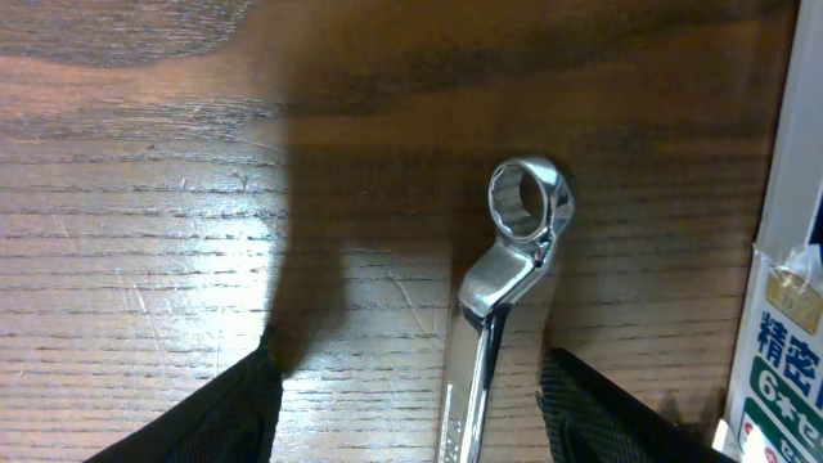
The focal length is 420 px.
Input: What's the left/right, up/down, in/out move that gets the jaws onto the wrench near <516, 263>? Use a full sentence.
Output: I can touch the wrench near <516, 263> with my fingertips by moving 2.0 cm right, 3.4 cm up and 0.6 cm back.
